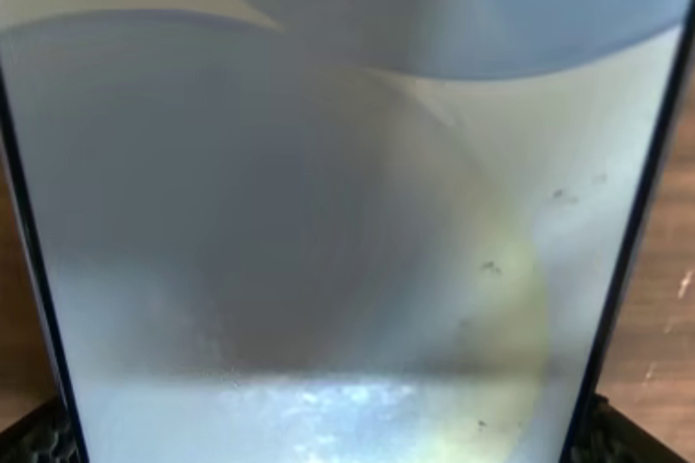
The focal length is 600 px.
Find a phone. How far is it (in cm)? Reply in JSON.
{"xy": [338, 86], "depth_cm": 6.1}
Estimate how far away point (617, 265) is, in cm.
7.2
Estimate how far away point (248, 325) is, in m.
0.08
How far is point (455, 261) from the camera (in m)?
0.07
